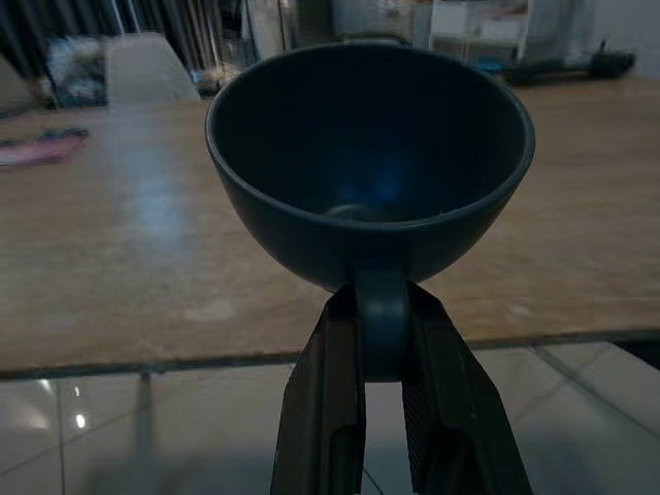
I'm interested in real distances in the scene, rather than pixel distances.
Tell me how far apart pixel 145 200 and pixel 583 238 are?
37.1 cm

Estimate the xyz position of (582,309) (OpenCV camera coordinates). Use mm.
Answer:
(149, 39, 244)

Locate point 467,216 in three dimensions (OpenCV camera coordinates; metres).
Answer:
(0.029, -0.006, 0.086)

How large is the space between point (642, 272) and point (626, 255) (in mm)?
20

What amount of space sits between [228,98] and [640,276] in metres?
0.281

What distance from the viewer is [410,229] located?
83 mm

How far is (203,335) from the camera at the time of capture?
236 mm

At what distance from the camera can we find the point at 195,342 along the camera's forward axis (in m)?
0.232

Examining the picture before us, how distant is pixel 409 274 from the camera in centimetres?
10.0

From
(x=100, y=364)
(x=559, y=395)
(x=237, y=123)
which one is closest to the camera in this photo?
(x=237, y=123)

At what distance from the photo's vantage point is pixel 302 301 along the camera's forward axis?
0.255 metres

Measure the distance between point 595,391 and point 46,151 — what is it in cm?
112.2

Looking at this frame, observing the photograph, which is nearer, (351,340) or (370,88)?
(351,340)

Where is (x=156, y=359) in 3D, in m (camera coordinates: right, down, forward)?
(-0.091, 0.062, 0.223)

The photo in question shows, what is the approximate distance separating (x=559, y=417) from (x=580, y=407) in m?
0.052

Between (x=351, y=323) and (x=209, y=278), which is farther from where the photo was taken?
(x=209, y=278)

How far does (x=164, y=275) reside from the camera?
0.285m

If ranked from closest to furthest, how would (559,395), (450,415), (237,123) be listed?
(450,415)
(237,123)
(559,395)

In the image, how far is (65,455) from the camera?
3.189ft

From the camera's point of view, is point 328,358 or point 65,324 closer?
point 328,358

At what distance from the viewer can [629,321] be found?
234 millimetres

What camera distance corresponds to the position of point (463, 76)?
129mm
